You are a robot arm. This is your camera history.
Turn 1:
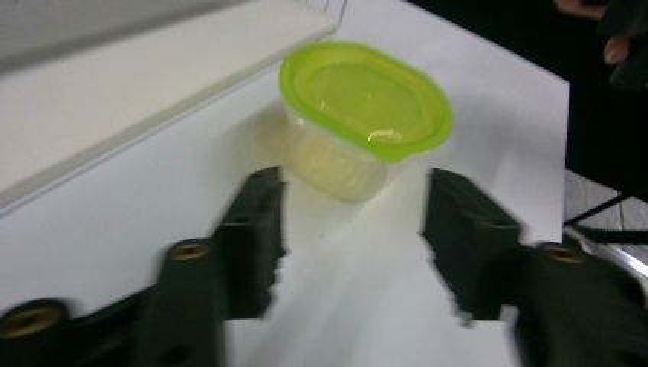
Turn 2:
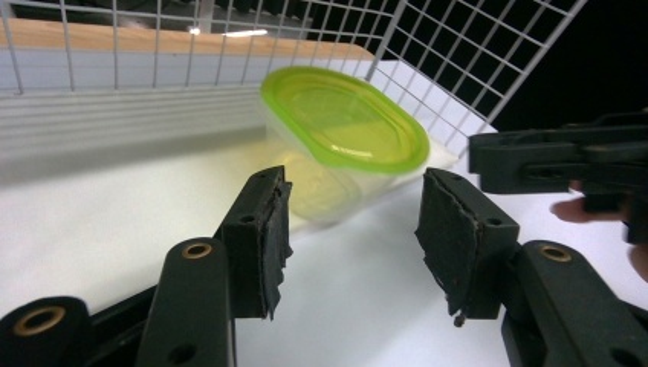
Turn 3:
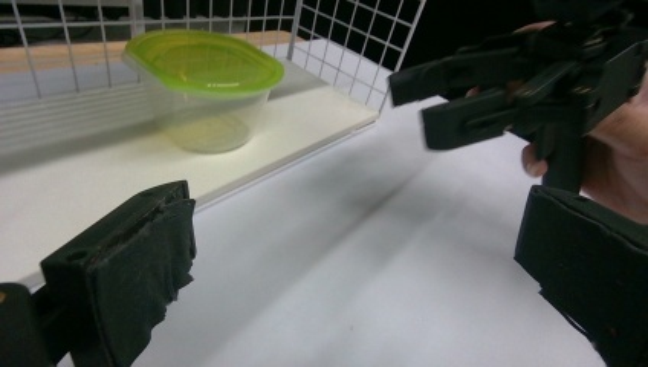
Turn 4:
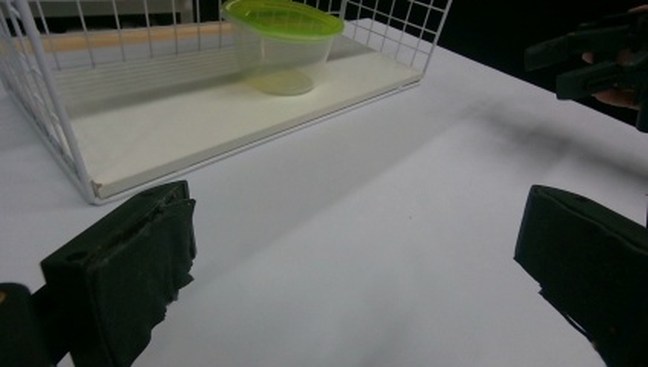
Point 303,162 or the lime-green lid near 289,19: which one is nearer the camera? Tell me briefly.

Point 303,162 is closest.

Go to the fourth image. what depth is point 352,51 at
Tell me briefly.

It's roughly 0.448 meters from the lens.

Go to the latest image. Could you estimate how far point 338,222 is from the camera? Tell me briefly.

It's 0.221 meters away.

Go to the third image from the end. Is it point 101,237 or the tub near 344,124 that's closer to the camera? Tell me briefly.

Point 101,237 is closest.

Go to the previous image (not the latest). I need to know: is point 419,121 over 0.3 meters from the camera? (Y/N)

Y

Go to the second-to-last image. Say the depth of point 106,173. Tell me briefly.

Around 0.215 meters.

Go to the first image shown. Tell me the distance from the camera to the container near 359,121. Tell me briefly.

Approximately 0.183 meters.

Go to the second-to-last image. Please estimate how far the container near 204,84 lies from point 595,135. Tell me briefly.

Approximately 0.239 meters.

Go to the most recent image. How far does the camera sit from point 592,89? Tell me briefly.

Looks like 0.276 meters.

